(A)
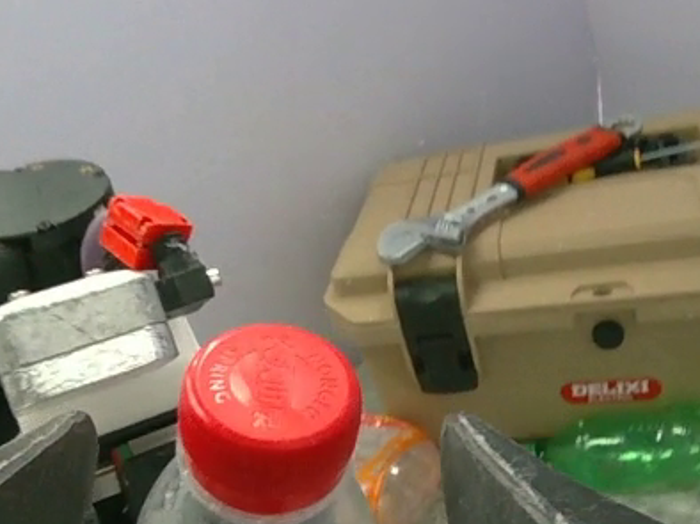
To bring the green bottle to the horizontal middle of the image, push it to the left.
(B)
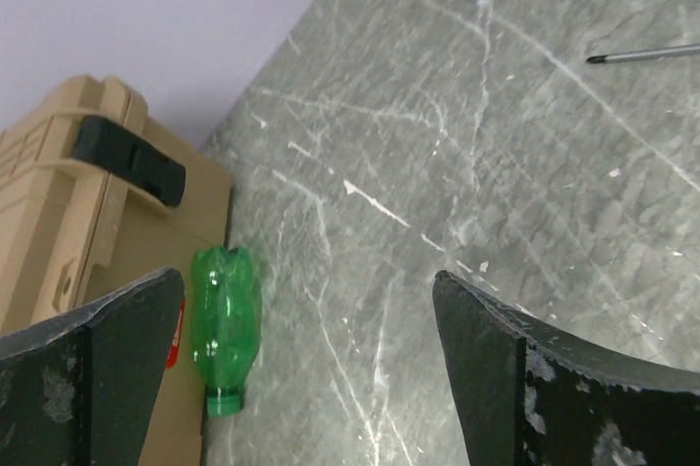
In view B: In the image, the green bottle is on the left.
